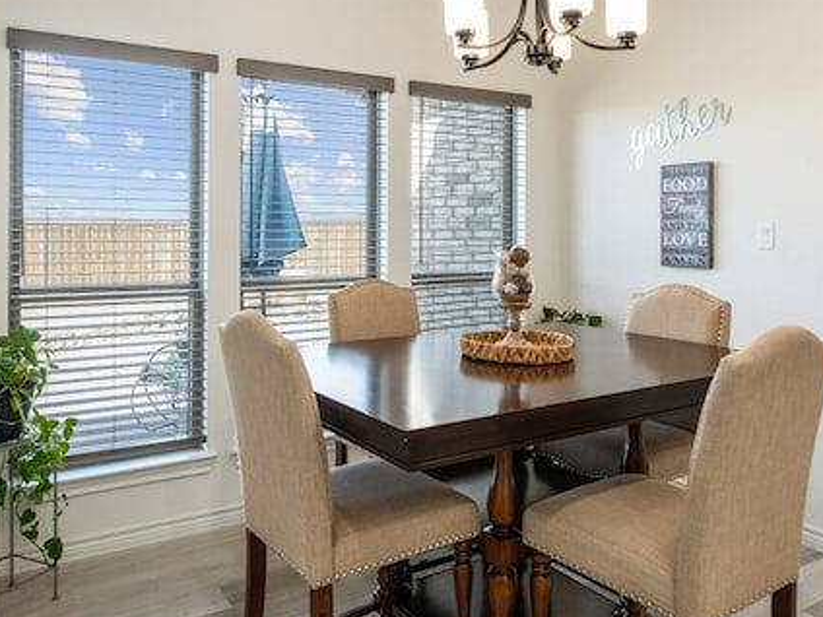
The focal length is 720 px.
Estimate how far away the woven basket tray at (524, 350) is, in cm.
221.0
